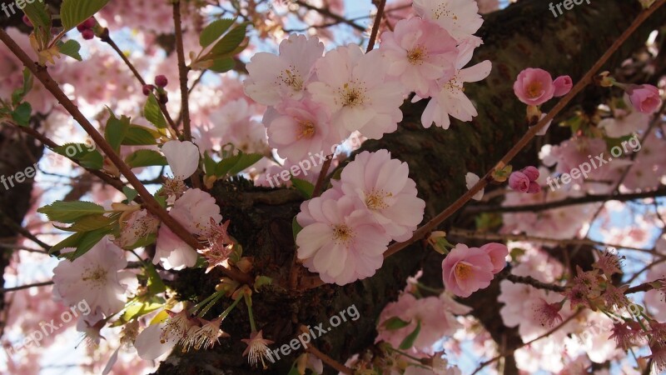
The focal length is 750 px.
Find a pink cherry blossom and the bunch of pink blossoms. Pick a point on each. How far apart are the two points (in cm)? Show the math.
Pink cherry blossom: pixel (358, 92), depth ~ 29.6 cm
Bunch of pink blossoms: pixel (358, 218), depth ~ 29.7 cm
Offset in the image plane ~ 5.0 cm
Depth offset = 29.7 - 29.6 = 0.1 cm
Distance = sqrt(offset in the image plane**2 + depth offset**2) = sqrt(5.0**2 + 0.1**2) = 5.0 cm
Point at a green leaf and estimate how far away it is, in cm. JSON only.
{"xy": [70, 211], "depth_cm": 29.0}
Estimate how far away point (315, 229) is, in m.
0.30
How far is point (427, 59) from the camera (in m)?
0.31
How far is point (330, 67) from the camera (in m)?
0.30
